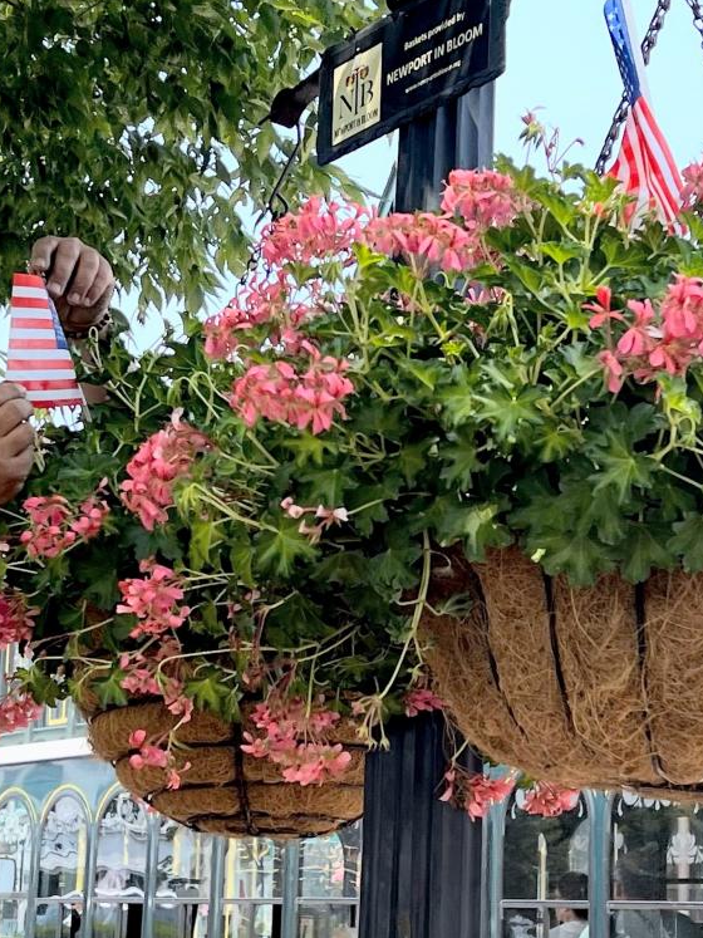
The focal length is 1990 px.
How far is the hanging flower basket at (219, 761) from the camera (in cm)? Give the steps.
Opposite edges: (92, 745), (363, 811)
True size ≈ 36.7 cm
Apparent size = √((363 - 92)² + (811 - 745)²) = 279 px
Distance from the camera = focal length × true size / apparent size = 1990 × 36.7 / 279 = 261.8 cm
